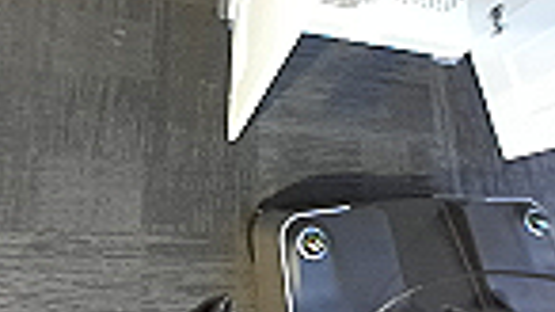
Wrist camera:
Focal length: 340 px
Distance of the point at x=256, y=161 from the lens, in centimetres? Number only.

89.9

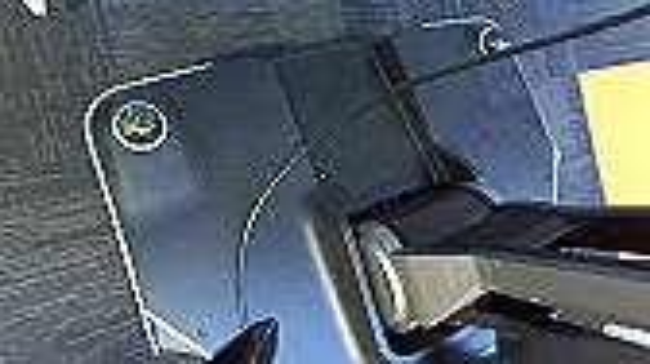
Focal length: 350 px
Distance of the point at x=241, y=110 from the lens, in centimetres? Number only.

42.5

